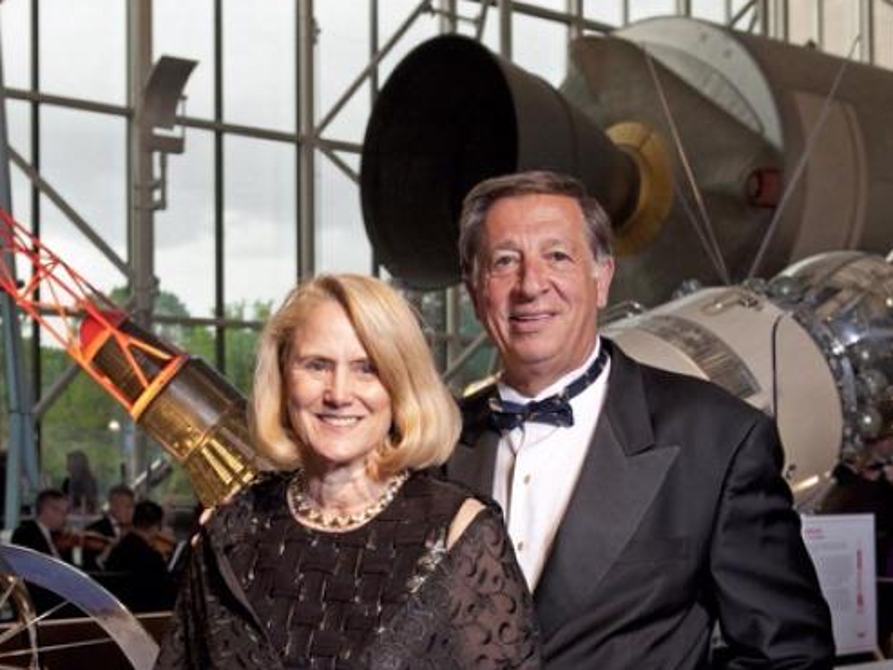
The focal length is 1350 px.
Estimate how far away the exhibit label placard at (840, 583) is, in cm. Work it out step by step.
Opposite edges: (839, 514), (842, 657)
True size ≈ 38.7 cm
Size in the image = sqrt((842 - 839)^2 + (657 - 514)^2) = 143 px
Depth = focal length * true size / size in the image = 1350 * 38.7 / 143 = 365.3 cm
